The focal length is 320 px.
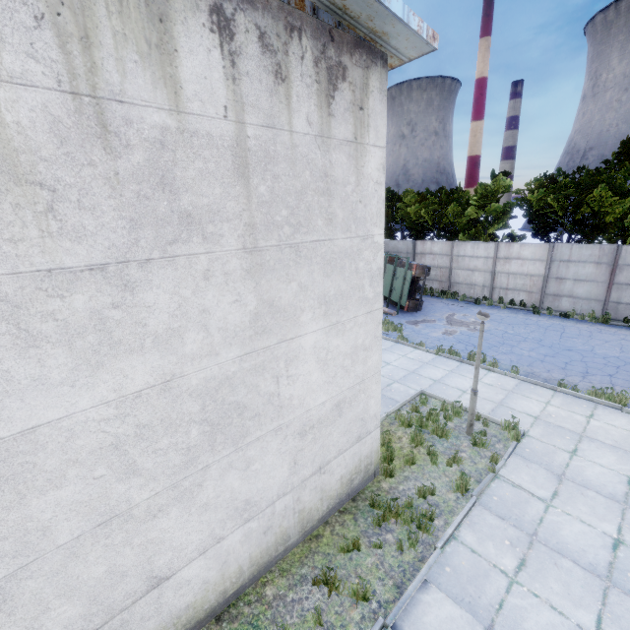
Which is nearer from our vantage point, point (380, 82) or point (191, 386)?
point (191, 386)

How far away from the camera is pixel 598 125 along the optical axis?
6750 cm

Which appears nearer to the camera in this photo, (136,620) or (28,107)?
(28,107)

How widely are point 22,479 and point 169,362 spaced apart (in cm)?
156

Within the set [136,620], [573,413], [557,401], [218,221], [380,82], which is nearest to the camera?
[218,221]

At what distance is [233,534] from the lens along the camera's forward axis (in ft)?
15.2

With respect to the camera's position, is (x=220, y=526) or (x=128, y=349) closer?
(x=128, y=349)

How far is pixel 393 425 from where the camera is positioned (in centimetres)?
881

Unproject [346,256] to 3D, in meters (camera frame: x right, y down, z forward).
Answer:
(0.52, -0.95, 5.10)

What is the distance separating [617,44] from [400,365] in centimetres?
9580

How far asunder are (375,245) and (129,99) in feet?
12.8

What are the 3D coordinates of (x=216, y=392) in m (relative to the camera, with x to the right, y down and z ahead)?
(-1.25, 0.98, 3.99)

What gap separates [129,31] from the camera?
9.00 ft

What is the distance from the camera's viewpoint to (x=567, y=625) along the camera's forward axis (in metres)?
4.44

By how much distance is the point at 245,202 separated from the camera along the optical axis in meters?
3.76

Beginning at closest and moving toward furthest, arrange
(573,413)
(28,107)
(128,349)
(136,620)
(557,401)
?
(28,107)
(128,349)
(136,620)
(573,413)
(557,401)

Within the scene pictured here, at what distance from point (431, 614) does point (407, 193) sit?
33612 millimetres

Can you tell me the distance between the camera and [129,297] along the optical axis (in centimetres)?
314

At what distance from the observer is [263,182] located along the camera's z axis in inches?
152

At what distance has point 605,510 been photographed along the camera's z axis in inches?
240

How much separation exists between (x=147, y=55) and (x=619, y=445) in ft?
38.2

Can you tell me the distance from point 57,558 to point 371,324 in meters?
5.09

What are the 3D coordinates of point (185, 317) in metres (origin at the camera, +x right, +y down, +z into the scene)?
(-1.46, 0.03, 3.55)
